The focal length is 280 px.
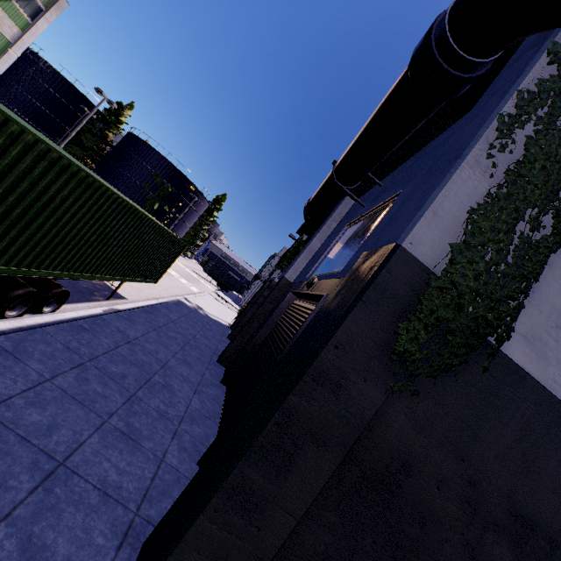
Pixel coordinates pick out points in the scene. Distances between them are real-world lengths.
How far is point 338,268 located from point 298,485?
5.50m

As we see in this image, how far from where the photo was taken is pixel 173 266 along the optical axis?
36.2m

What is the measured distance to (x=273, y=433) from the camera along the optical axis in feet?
9.78

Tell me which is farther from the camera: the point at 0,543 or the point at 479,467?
the point at 479,467

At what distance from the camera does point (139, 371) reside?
7410 mm

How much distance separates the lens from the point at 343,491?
3566mm

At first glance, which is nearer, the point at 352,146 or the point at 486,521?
the point at 486,521

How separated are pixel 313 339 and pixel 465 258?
193cm

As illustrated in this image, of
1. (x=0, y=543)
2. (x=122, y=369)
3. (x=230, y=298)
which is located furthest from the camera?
(x=230, y=298)

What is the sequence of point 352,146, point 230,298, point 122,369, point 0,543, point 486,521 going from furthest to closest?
point 230,298
point 352,146
point 122,369
point 486,521
point 0,543

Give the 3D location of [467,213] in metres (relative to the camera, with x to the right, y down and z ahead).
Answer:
(2.15, -0.77, 3.23)

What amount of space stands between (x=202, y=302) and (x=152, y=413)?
1866 centimetres

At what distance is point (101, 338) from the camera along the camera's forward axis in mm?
7508

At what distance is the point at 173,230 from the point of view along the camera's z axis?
2063 inches

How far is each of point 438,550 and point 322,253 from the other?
28.9 ft

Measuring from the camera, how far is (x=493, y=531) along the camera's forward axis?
3.80m

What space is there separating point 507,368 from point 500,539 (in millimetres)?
2306

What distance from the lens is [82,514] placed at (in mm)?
3494

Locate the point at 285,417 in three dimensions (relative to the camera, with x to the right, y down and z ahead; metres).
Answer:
(0.05, 1.47, 3.00)

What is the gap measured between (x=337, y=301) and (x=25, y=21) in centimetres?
4252

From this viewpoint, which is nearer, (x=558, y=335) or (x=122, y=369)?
(x=558, y=335)

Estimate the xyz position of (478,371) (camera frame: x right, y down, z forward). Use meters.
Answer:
(2.70, 1.24, 3.83)

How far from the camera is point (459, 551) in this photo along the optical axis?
3736 millimetres
